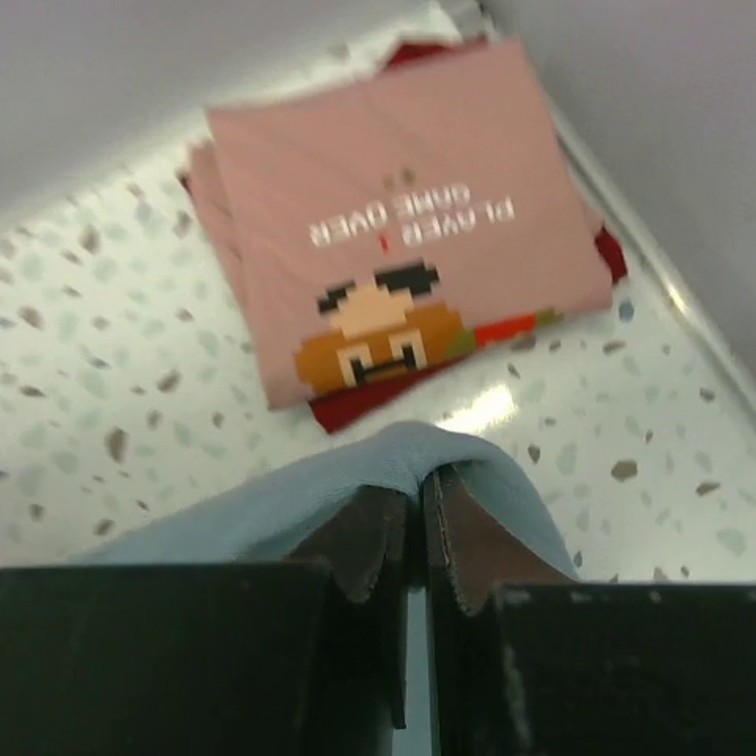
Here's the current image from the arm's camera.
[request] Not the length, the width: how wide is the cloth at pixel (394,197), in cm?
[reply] It measures about 25.1 centimeters.
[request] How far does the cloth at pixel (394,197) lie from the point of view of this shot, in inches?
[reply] The depth is 16.7 inches.
